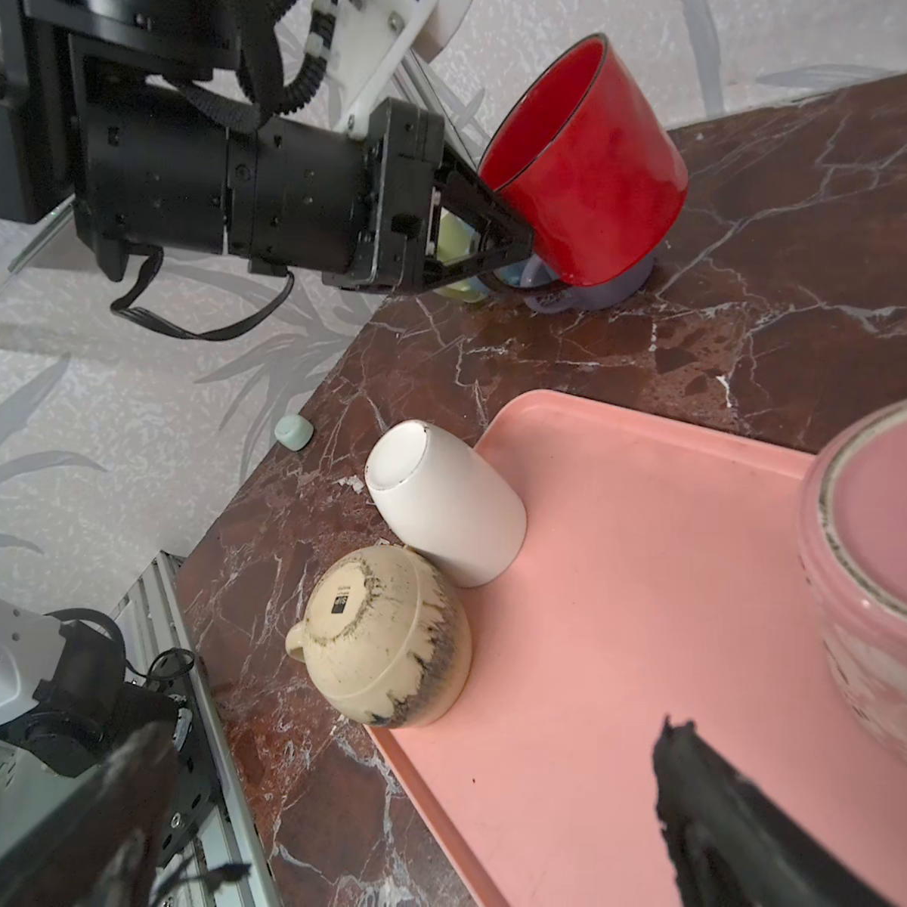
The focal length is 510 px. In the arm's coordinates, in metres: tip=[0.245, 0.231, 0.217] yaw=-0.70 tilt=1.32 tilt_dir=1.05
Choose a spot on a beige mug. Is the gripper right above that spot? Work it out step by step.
Beige mug: pixel (386, 635)
Going straight down, the gripper lands at: (706, 898)
Offset right in the picture: about -0.109 m
Offset up in the picture: about 0.107 m
Picture right, in the arm's axes = (cos(yaw), sin(yaw)) = (cos(-0.70), sin(-0.70)) = (0.765, -0.644)
Picture up, in the arm's axes = (-sin(yaw), cos(yaw)) = (0.644, 0.765)
Move = offset right * picture right + offset up * picture up = -0.109 * (0.765, -0.644) + 0.107 * (0.644, 0.765) = (-0.014, 0.152) m
Goal = tip + move = (0.245, 0.231) + (-0.014, 0.152) = (0.231, 0.383) m
Length of the move = sqrt((-0.014)^2 + 0.152^2) = 0.153 m
Lined up (within 0.02 m)? 0.153 >= 0.02, so no
